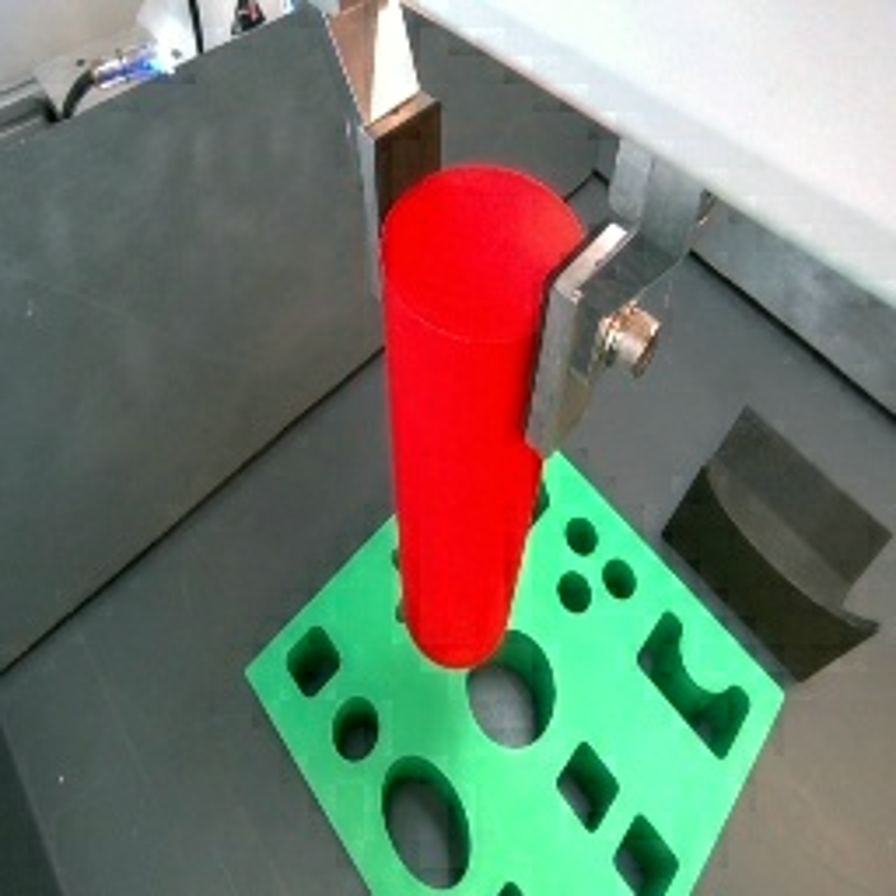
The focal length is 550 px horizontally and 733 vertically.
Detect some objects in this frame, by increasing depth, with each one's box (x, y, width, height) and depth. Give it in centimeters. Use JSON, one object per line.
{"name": "green board with holes", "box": [248, 455, 536, 441], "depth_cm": 31.6}
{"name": "black curved block", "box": [665, 410, 224, 269], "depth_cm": 42.7}

